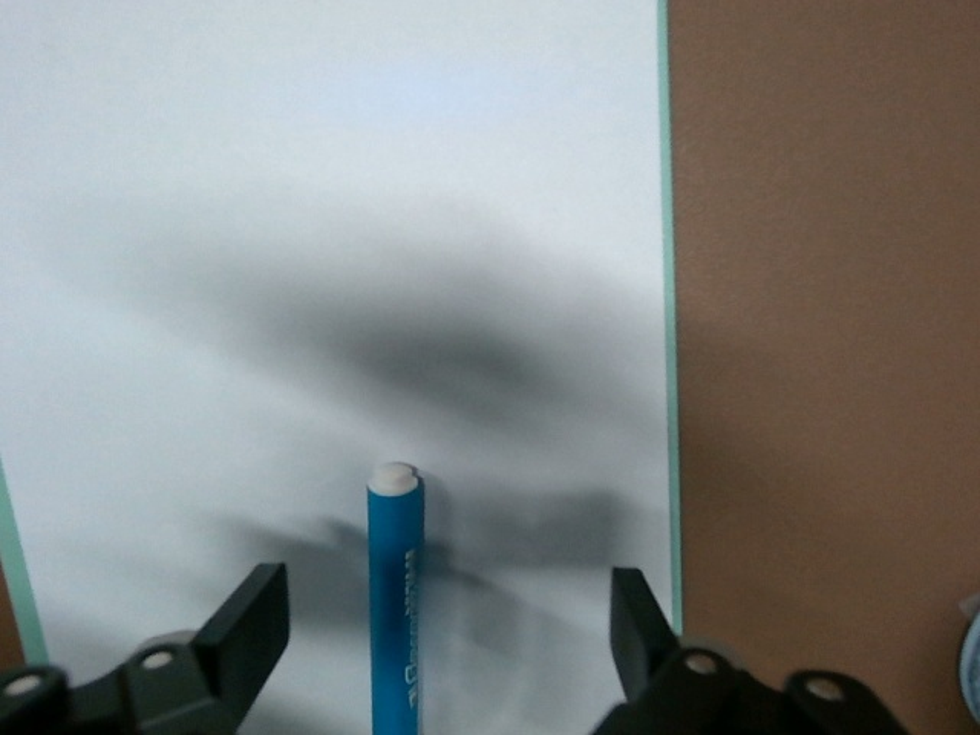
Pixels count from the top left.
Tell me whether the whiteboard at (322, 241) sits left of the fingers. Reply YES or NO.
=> YES
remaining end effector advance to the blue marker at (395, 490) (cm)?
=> ~1.8 centimeters
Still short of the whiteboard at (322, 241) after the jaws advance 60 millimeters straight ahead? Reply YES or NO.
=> NO
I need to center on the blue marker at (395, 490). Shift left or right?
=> left
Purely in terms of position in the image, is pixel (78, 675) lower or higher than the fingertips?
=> lower
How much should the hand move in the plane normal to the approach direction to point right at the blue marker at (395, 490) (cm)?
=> left: 1.9 centimeters, up: 2.1 centimeters
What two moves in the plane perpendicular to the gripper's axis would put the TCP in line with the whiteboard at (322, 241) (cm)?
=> left: 4.0 centimeters, up: 9.6 centimeters
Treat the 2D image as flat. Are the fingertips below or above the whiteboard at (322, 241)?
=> below
